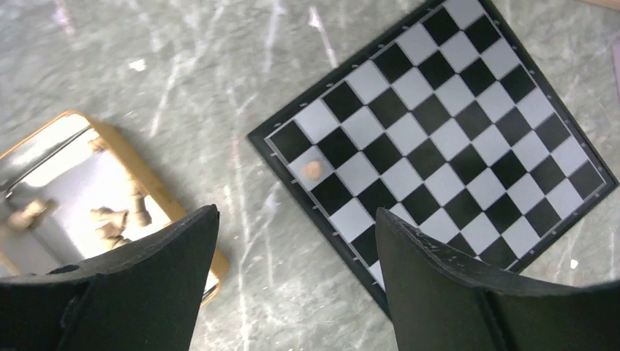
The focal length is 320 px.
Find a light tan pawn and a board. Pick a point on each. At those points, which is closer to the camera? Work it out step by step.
Light tan pawn: at (20, 221), depth ≈ 27.2 cm
Board: at (436, 127), depth ≈ 31.3 cm
Compare the depths: 27.2 < 31.3
Closer: light tan pawn
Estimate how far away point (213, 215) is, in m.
0.14
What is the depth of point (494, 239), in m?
0.32
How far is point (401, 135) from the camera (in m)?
0.31
